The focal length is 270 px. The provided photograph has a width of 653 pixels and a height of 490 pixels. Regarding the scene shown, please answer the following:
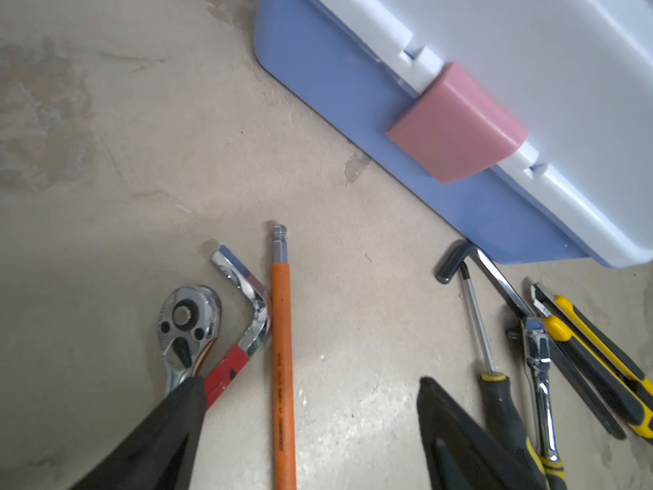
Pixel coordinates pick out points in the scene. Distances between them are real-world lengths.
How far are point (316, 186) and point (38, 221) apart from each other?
0.147 meters

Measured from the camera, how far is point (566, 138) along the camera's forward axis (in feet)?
0.422

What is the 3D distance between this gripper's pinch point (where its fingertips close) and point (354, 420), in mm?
86

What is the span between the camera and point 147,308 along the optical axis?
13.4 cm

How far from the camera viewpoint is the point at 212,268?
0.149m

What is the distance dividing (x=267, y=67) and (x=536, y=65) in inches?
5.68

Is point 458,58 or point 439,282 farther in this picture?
point 439,282

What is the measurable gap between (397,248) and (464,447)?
0.448ft

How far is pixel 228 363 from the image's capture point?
0.136 m

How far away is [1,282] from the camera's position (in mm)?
114

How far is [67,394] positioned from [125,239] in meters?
0.069

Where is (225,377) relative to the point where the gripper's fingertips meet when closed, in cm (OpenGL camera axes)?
(-4.3, -1.3, -3.9)

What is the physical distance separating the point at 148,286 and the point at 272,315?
65mm

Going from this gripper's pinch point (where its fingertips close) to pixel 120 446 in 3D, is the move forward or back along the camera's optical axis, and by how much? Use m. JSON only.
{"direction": "back", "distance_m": 0.032}

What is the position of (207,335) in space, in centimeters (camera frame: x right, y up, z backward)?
(-5.5, -3.8, -12.3)

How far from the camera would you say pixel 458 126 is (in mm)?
135

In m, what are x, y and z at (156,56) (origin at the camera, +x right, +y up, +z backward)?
(-0.104, 0.107, -0.157)

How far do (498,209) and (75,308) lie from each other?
239 mm

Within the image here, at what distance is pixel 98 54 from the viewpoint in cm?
14.5

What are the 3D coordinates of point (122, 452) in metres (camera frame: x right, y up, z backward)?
(-0.048, -0.045, -0.062)

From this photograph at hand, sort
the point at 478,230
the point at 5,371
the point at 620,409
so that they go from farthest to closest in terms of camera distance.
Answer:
the point at 620,409
the point at 478,230
the point at 5,371

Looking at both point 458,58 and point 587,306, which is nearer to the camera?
point 458,58

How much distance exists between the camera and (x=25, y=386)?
11.2 cm

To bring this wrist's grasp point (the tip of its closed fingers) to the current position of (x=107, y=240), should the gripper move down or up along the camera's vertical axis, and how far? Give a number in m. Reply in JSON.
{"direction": "up", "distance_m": 0.050}

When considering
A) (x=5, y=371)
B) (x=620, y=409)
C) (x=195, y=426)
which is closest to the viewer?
(x=195, y=426)

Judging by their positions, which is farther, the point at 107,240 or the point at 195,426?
the point at 107,240

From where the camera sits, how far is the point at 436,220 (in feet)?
0.711
